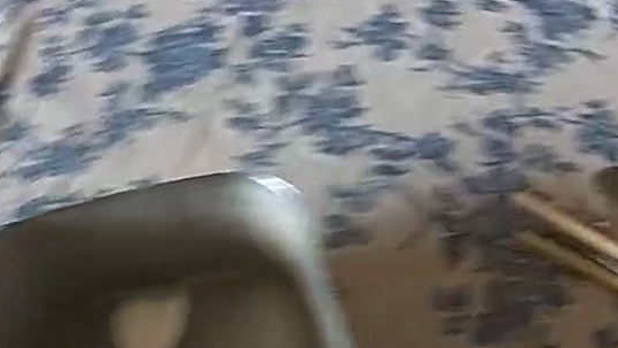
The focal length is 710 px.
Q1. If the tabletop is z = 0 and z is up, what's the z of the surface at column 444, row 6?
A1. roughly 0 millimeters

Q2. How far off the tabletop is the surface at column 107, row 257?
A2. roughly 30 millimeters

